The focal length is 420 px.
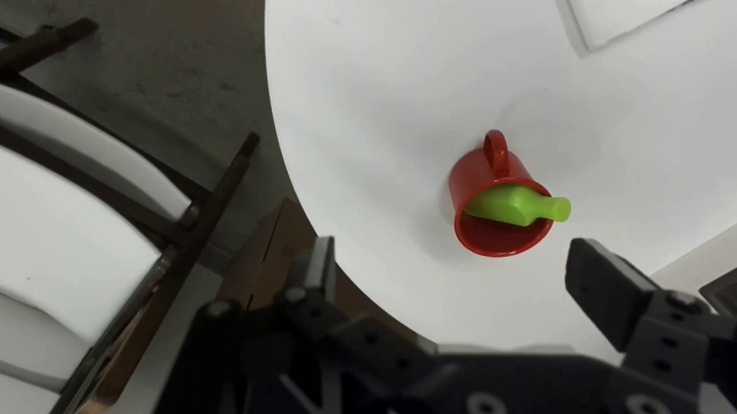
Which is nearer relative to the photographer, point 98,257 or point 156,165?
point 98,257

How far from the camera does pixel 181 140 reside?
1.407m

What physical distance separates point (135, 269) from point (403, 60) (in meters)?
0.630

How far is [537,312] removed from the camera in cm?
59.0

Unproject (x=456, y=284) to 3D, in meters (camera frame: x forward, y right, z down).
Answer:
(0.562, 0.114, 0.101)

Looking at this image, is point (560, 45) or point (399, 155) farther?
point (399, 155)

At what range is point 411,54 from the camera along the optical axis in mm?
396

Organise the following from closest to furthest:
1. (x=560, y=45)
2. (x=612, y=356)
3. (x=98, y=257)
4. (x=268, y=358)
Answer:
1. (x=268, y=358)
2. (x=560, y=45)
3. (x=612, y=356)
4. (x=98, y=257)

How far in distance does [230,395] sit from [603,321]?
0.117 m

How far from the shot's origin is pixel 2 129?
0.679 m

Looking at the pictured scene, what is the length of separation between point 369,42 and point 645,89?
26.8cm

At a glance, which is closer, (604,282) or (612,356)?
(604,282)

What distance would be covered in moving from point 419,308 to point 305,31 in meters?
0.387

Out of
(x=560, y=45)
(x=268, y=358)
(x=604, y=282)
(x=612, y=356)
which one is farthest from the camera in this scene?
(x=612, y=356)

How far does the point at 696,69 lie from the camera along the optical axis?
0.396m

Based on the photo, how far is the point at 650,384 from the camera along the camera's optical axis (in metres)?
0.077

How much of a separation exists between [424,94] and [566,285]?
29.2 cm

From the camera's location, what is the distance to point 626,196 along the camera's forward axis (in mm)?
474

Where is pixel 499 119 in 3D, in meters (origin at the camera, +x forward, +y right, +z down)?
(0.428, 0.131, -0.090)

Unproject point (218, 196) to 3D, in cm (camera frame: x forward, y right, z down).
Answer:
(97.7, -35.1, -2.9)

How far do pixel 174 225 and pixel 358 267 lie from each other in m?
0.496

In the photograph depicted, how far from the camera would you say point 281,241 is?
4.175ft

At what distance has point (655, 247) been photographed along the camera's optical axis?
1.687 feet
